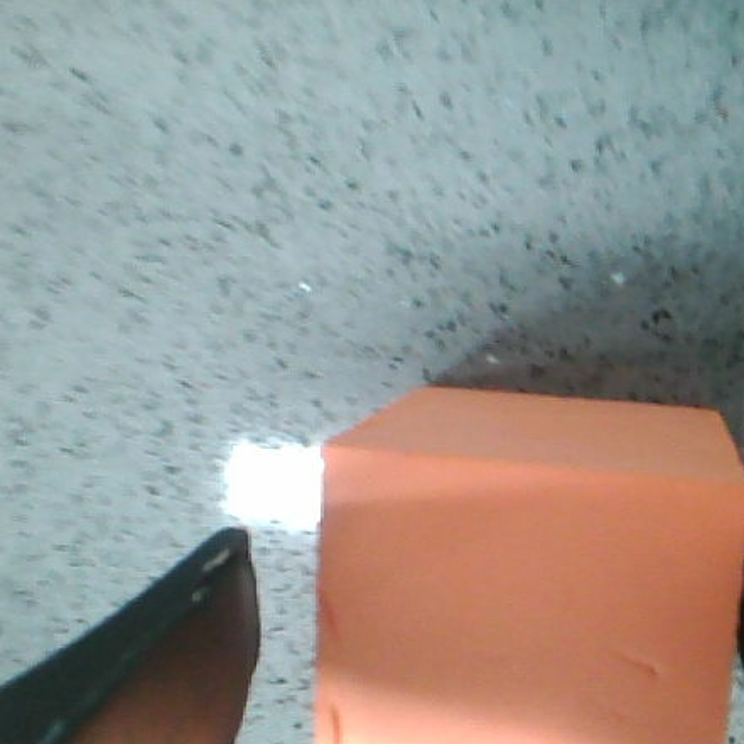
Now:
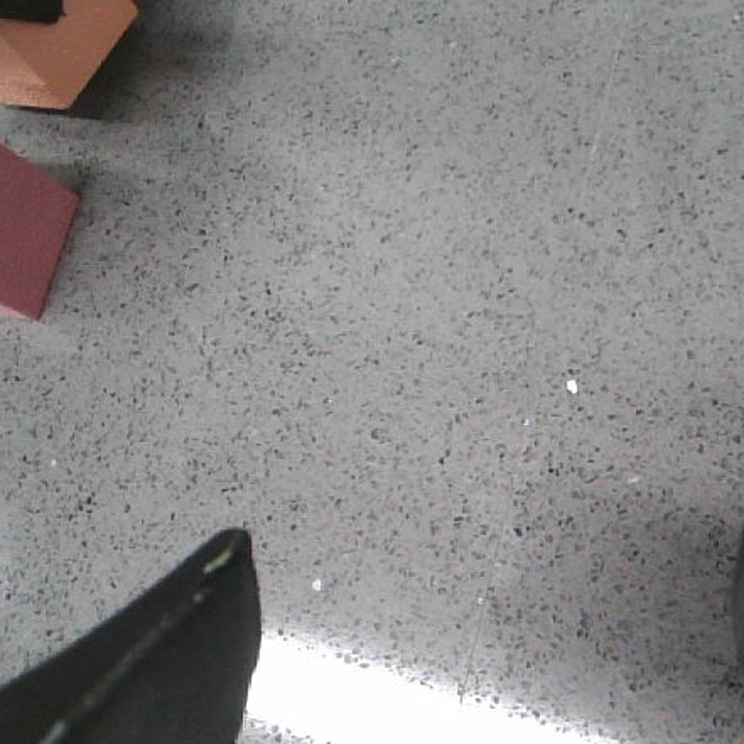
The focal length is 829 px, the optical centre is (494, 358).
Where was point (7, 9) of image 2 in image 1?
out of view
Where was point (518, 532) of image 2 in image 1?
out of view
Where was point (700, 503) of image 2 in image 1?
out of view
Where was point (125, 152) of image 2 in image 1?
out of view
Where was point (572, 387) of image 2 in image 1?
out of view
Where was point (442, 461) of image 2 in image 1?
out of view
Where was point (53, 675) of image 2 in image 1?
on the gripper
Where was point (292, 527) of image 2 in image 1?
out of view
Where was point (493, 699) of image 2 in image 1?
out of view
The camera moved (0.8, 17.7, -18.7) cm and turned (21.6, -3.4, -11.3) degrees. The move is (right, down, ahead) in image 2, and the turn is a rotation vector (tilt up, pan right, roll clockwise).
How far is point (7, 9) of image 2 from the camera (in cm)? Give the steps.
Match in image 1: out of view, so can't triangulate
Depth by eye ≈ 30.7 cm
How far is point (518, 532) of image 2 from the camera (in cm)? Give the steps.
Match in image 1: out of view, so can't triangulate
Depth by eye ≈ 29.1 cm
